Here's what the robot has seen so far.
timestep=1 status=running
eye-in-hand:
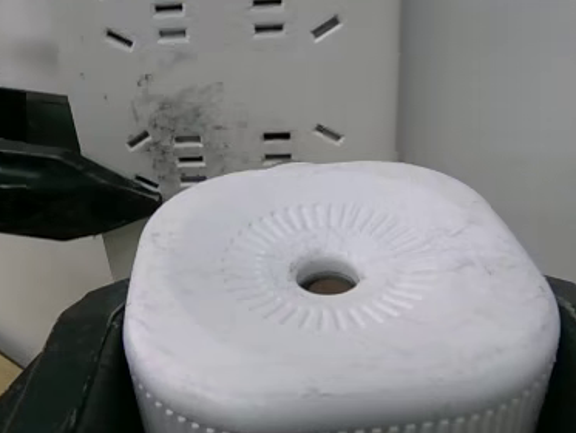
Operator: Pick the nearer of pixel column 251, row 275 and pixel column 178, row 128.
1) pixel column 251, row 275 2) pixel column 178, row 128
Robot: 1) pixel column 251, row 275
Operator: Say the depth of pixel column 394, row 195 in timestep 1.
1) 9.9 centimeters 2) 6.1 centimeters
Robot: 1) 9.9 centimeters
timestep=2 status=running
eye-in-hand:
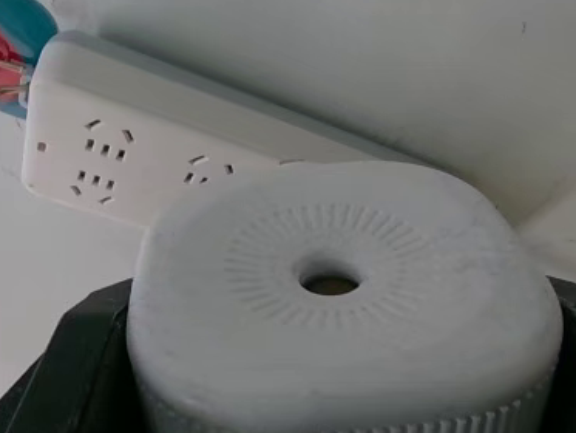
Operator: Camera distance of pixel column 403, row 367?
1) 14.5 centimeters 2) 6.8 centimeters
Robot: 2) 6.8 centimeters
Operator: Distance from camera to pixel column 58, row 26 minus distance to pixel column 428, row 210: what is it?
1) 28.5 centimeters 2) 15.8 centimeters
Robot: 2) 15.8 centimeters
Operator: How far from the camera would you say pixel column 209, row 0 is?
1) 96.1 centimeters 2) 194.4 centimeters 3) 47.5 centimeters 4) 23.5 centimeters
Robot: 4) 23.5 centimeters
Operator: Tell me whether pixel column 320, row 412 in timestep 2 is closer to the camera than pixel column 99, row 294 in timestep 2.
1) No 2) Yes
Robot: 2) Yes
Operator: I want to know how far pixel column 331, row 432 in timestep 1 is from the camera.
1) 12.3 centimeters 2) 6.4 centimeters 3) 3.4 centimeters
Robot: 2) 6.4 centimeters
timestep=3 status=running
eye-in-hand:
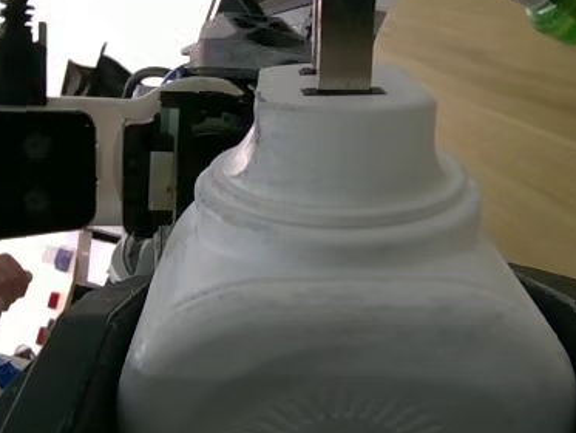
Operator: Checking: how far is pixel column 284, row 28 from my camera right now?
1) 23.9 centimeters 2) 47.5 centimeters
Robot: 1) 23.9 centimeters
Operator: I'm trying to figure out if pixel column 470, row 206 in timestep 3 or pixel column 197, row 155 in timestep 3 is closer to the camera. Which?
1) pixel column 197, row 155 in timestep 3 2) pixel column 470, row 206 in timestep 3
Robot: 2) pixel column 470, row 206 in timestep 3
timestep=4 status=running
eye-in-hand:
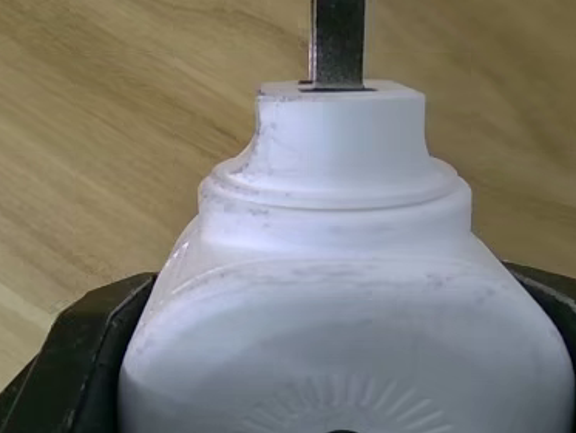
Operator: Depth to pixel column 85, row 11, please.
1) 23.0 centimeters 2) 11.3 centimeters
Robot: 2) 11.3 centimeters
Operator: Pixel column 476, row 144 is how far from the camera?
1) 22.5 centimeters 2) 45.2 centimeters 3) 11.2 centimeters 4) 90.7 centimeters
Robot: 3) 11.2 centimeters
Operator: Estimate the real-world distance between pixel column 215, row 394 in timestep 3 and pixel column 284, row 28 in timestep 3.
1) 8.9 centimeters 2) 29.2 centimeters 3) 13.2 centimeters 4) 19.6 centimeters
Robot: 4) 19.6 centimeters
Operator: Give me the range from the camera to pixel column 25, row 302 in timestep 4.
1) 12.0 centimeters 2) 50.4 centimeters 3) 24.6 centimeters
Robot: 1) 12.0 centimeters
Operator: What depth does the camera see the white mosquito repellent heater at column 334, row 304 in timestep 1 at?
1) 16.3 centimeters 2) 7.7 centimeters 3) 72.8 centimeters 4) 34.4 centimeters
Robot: 2) 7.7 centimeters
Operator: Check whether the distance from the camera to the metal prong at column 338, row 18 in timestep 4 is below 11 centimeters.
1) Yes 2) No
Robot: 1) Yes
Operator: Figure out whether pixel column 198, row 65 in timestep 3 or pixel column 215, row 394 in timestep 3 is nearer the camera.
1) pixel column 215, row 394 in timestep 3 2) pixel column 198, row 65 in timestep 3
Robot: 1) pixel column 215, row 394 in timestep 3
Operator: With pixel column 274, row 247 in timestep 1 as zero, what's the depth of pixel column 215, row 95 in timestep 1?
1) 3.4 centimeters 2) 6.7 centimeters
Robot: 2) 6.7 centimeters
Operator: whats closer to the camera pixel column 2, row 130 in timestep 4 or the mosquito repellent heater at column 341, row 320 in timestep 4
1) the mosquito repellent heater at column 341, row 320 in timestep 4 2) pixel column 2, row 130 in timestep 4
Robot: 1) the mosquito repellent heater at column 341, row 320 in timestep 4
